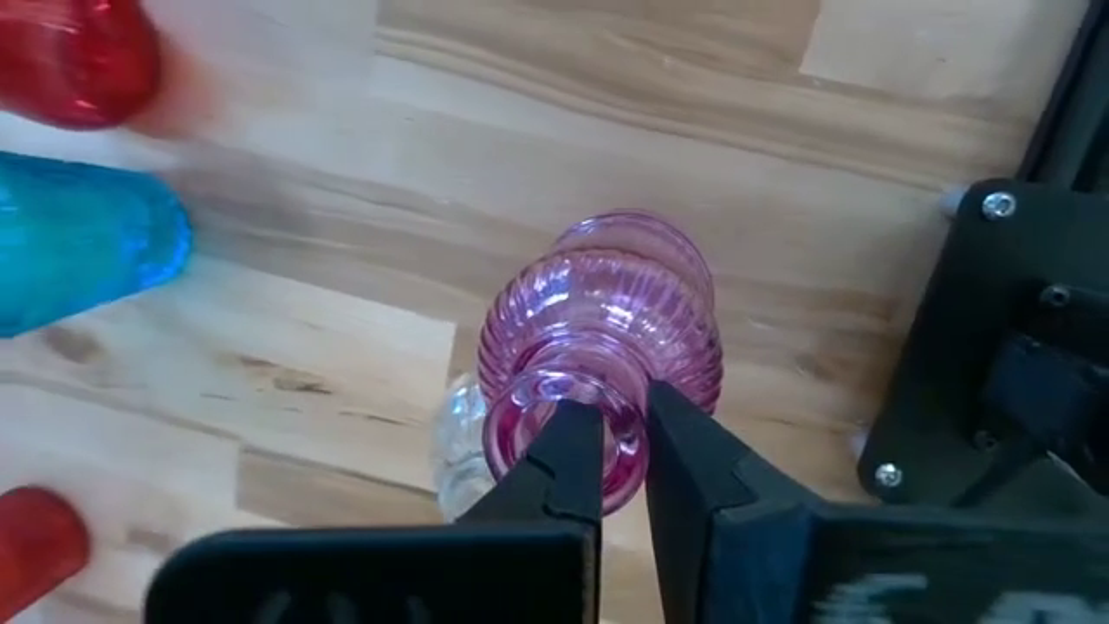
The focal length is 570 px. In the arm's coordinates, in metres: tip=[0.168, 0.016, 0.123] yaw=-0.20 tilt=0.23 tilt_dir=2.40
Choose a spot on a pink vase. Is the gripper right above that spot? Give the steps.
Pink vase: at (602, 352)
Going straight down, the gripper lands at: (622, 409)
Gap right in the image ≈ -0.004 m
Gap up in the image ≈ 0.010 m
Image right, in the arm's axes = (cos(yaw), sin(yaw)) = (cos(-0.20), sin(-0.20)) = (0.980, -0.199)
Image up, in the arm's axes = (-sin(yaw), cos(yaw)) = (0.199, 0.980)
Move = gap right × image right + gap up × image up = -0.004 × (0.980, -0.199) + 0.010 × (0.199, 0.980) = (-0.002, 0.011) m
Target = tip + move = (0.168, 0.016) + (-0.002, 0.011) = (0.166, 0.027) m
Distance to move = √((-0.002)² + 0.011²) = 0.011 m
Lined up (within 0.02 m)? 0.011 < 0.02, so yes
